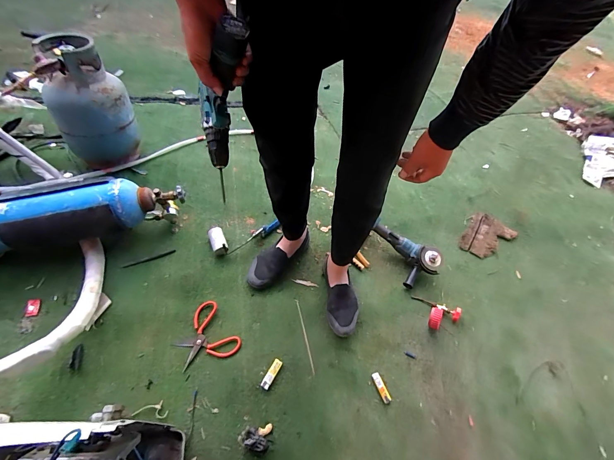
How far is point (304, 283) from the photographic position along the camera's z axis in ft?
3.581

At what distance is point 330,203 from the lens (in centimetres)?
125.7

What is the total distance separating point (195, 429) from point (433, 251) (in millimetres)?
913

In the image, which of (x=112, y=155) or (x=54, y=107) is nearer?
(x=54, y=107)

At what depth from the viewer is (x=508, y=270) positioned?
121.2cm

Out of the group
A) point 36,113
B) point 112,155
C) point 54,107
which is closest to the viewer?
point 54,107

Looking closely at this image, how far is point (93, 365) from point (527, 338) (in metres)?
1.361

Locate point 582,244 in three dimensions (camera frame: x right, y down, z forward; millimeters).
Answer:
(1237, 67, 1383)

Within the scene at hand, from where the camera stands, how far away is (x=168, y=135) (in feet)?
4.561

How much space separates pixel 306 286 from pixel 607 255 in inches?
54.08

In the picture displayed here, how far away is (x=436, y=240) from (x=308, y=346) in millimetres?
686

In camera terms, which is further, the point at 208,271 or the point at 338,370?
the point at 208,271

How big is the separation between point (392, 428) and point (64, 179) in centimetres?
139.1

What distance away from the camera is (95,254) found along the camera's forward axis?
3.228 ft

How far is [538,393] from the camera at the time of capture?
0.965m

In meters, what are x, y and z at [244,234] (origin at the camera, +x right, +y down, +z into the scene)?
(-0.234, 0.019, 1.150)

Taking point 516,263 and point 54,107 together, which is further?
point 516,263

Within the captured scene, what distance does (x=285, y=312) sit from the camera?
3.293 feet

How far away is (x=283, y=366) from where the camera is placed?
2.951 ft

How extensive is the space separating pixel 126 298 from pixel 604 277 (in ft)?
6.015

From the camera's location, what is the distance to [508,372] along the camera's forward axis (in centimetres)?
99.9

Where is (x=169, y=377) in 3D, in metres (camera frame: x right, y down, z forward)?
(-0.385, 0.416, 0.867)

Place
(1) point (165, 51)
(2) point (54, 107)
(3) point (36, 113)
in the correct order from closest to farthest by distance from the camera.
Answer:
(2) point (54, 107), (3) point (36, 113), (1) point (165, 51)
